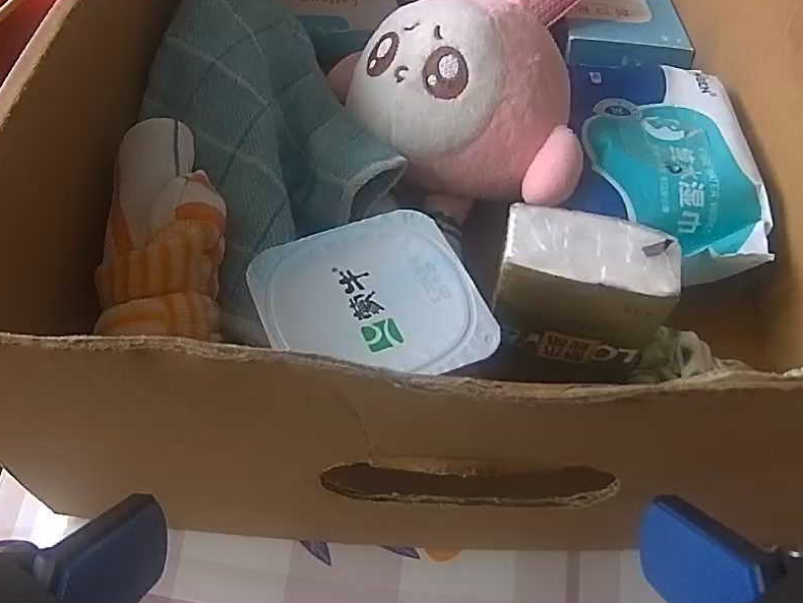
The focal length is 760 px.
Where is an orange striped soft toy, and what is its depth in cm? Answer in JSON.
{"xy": [164, 251], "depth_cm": 23.8}
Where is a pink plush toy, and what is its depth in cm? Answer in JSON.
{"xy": [469, 99], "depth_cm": 27.7}
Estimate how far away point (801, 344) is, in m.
0.261
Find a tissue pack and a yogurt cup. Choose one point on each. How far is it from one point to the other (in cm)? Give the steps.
Tissue pack: pixel (591, 268), depth ≈ 22.1 cm
Yogurt cup: pixel (375, 307), depth ≈ 22.6 cm
Difference in the image plane ≈ 6.5 cm
Depth difference = 22.6 - 22.1 = 0.5 cm
Straight-line distance = sqrt(difference in the image plane^2 + depth difference^2) = sqrt(6.5^2 + 0.5^2) = 6.5 cm
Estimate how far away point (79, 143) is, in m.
0.240
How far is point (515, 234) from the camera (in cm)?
22.6
